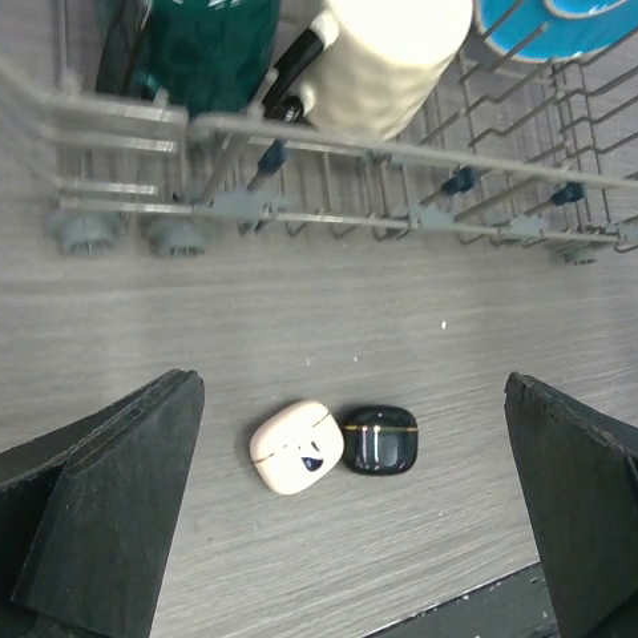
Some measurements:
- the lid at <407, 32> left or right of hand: right
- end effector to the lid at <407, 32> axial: 0.184 meters
